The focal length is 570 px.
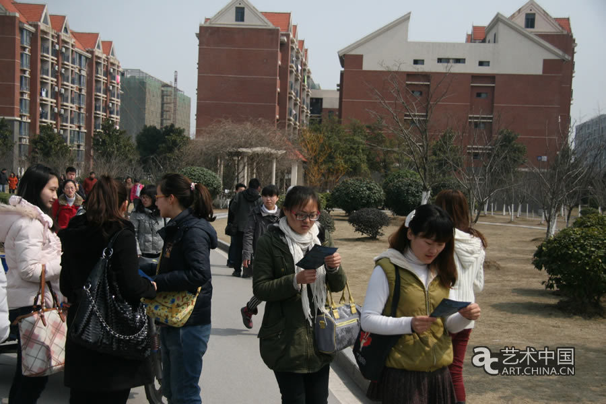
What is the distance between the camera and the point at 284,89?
187 feet

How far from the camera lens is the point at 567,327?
718 centimetres

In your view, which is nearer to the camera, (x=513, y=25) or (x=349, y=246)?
(x=349, y=246)

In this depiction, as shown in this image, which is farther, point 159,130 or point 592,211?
point 159,130

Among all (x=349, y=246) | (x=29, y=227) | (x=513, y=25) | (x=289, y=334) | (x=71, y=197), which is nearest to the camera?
(x=289, y=334)

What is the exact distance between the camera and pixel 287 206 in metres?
3.31

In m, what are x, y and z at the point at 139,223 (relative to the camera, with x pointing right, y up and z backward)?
(-2.13, -0.28, -7.47)

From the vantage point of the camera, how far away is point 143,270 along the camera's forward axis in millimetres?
3881

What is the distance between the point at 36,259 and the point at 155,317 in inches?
36.4

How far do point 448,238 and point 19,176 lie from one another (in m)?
41.8

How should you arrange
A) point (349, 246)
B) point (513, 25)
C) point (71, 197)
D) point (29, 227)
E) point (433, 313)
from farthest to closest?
1. point (513, 25)
2. point (349, 246)
3. point (71, 197)
4. point (29, 227)
5. point (433, 313)

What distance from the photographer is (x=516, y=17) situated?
61.2m

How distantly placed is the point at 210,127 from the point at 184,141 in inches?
266

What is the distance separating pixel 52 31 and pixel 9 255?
65.9 meters

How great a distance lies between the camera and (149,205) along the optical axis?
290 inches

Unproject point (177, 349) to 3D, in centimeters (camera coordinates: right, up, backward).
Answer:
(-79, -93, -362)

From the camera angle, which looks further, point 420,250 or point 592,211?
point 592,211

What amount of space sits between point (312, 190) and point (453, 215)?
126 centimetres

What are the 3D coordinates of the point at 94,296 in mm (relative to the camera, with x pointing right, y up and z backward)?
(-1063, -483, -2926)

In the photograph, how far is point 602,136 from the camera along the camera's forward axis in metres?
19.7

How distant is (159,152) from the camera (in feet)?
176

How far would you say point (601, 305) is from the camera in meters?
7.97

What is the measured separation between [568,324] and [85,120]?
72.0m
